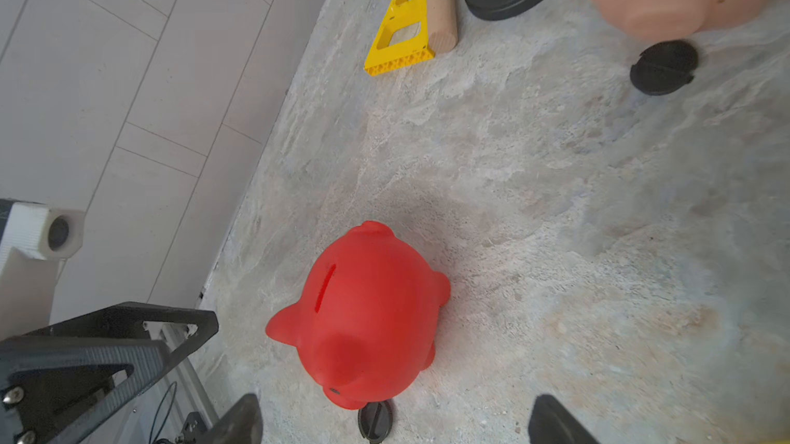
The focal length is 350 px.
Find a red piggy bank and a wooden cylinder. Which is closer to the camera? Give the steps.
Red piggy bank: pixel (360, 324), depth ≈ 22.3 cm
Wooden cylinder: pixel (443, 28), depth ≈ 35.6 cm
Compare the depths: 22.3 < 35.6
Closer to the camera: red piggy bank
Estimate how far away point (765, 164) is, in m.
0.196
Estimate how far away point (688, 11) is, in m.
0.186
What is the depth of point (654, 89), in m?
0.236
